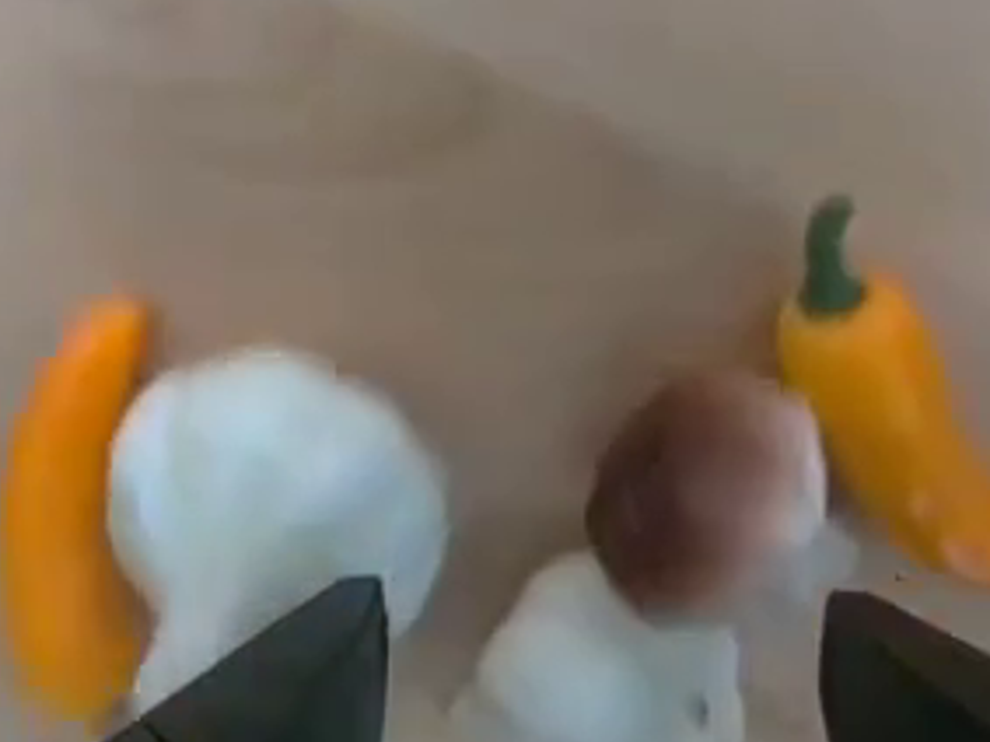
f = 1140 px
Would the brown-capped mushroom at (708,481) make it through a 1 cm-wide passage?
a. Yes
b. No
b
